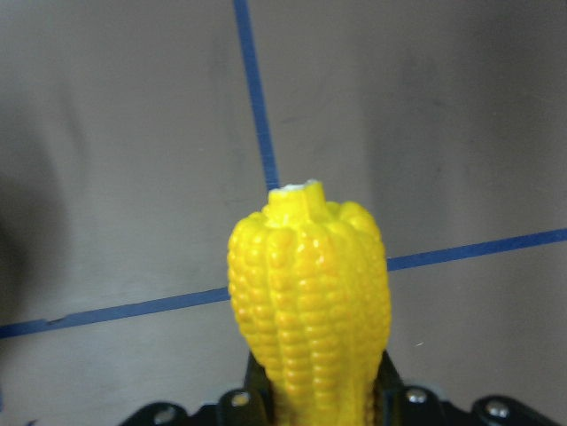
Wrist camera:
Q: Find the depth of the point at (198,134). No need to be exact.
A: 306 mm
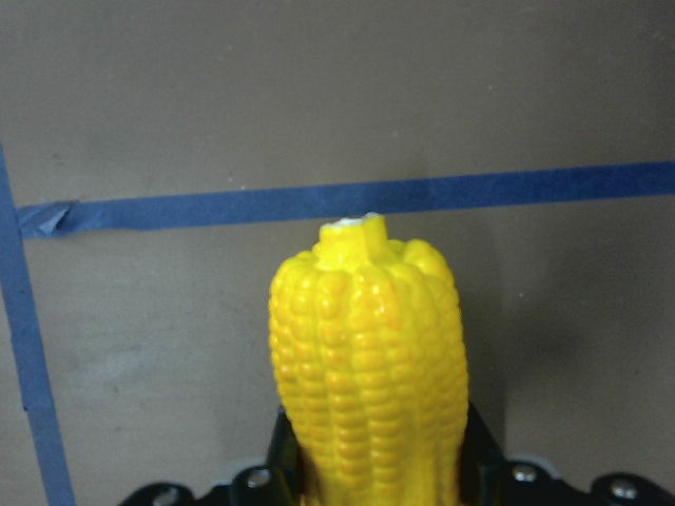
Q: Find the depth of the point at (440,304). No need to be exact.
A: 117 mm
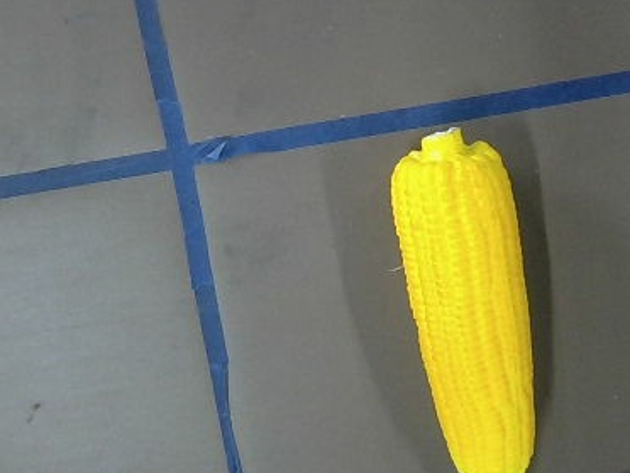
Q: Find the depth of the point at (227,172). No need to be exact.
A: 358 mm
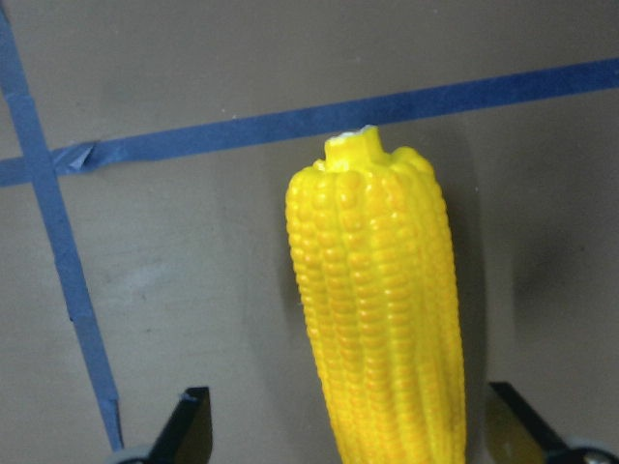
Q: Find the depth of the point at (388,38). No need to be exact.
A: 153 mm
